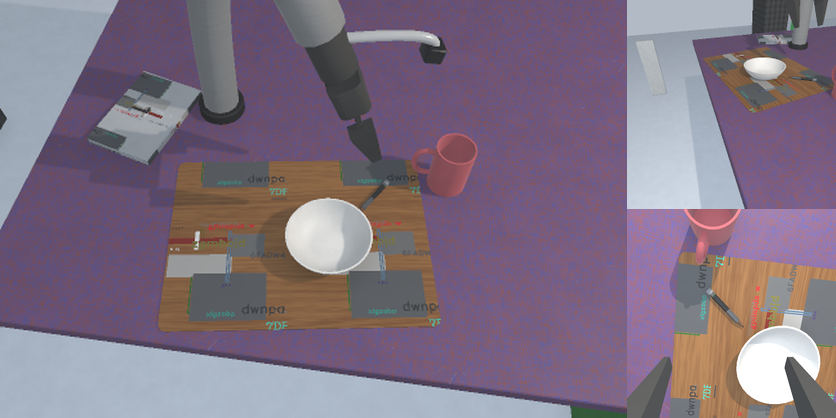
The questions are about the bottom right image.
- Looking at the image, is the mug at <713, 232> situated on the gripper's left or right?
- Left
- Left of the end effector or right of it, where's the bowl at <771, 361>?
- Right
- Along the approach direction, how far must the gripper still advance to reach the bowl at <771, 361>?
- 12.4 centimetres
- Is my end effector aligned on the pencil at <724, 306> inside 2 centimetres?
- No
- Tell me the along-axis distance from the gripper's tips to the mug at <713, 232>.
- 12.4 centimetres
